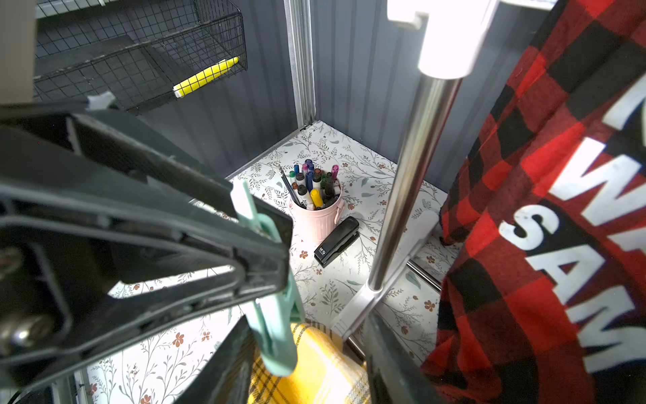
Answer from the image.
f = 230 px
If I'm looking through this camera, how far away is the pale clothespin @ column 280, row 342? (in centimetres) Leave out the unit.
=> 8.1
What lateral offset separates the pale clothespin @ column 280, row 342 from the gripper's fingertips? (in centimetres)
=> 1.2 left
